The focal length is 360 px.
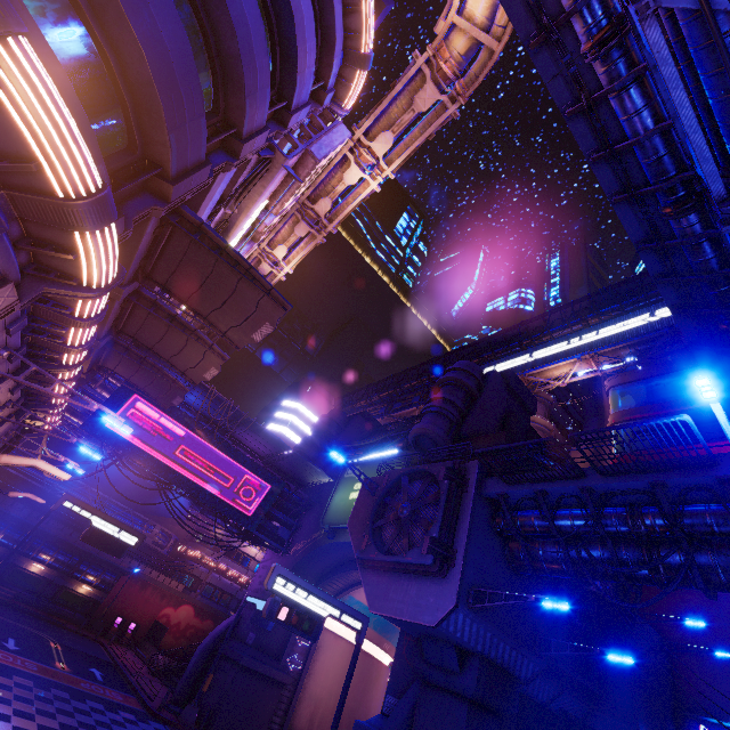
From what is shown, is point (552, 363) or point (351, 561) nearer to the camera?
point (351, 561)

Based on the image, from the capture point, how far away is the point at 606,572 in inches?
480

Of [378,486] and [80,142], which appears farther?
[378,486]

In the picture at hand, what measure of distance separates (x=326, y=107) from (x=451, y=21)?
18.1ft

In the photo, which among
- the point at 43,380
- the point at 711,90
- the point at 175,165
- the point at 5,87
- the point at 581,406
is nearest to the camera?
the point at 5,87

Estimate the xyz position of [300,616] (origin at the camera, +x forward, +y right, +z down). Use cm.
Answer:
(1405, -248, 968)

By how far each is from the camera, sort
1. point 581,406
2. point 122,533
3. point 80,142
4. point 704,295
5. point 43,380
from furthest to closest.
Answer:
point 581,406 > point 122,533 > point 704,295 > point 43,380 > point 80,142

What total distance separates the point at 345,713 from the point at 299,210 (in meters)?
38.8

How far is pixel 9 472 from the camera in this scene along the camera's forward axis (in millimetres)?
36781

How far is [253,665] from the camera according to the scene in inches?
968

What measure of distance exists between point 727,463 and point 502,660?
10098mm

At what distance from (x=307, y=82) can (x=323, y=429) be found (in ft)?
97.9

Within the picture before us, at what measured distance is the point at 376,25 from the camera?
1964 centimetres

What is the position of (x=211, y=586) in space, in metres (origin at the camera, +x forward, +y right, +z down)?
(45.69, -19.20, 27.77)

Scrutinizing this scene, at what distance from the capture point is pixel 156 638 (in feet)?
121

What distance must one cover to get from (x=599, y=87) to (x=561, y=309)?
131 ft

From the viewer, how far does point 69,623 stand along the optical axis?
35.5 meters

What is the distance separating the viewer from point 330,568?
2886 centimetres

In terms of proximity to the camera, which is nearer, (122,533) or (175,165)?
(175,165)

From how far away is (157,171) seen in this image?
814 centimetres

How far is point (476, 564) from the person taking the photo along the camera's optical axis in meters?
13.2

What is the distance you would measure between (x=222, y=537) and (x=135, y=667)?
17760 mm

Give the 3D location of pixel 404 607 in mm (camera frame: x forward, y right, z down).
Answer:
(13156, 1418, 8737)
